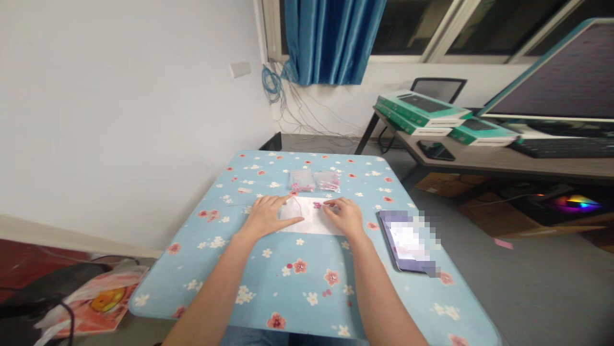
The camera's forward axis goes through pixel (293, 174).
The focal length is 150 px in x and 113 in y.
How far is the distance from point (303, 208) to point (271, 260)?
0.546 feet

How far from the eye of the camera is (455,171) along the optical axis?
1.810 ft

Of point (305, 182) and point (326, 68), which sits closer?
point (305, 182)

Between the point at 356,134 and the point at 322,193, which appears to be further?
the point at 356,134

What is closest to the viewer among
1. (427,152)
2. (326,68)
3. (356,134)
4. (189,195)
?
(427,152)

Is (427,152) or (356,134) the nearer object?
(427,152)

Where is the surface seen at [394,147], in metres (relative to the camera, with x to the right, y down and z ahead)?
(1.026, -0.362, 1.556)

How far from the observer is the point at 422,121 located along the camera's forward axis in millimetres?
630

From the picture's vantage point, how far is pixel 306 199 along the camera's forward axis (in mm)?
432

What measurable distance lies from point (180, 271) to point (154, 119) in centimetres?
67.3

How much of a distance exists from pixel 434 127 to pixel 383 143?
4.589ft

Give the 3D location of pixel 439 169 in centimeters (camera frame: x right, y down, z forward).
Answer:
(52.5, -2.1, 54.8)

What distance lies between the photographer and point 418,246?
1.060ft

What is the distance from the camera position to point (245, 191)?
46.8cm

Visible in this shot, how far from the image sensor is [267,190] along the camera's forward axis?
0.475 metres

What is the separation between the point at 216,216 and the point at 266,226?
0.167 m

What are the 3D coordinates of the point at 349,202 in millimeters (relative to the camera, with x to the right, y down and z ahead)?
(136, 91, 371)

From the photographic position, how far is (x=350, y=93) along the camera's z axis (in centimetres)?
168.0

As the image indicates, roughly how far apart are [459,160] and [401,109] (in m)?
0.450

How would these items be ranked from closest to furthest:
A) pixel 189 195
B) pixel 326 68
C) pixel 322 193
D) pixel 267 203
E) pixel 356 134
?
pixel 267 203 < pixel 322 193 < pixel 189 195 < pixel 326 68 < pixel 356 134

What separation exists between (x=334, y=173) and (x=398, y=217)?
236 millimetres

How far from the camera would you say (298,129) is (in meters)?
2.082

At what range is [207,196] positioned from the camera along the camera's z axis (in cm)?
45.6
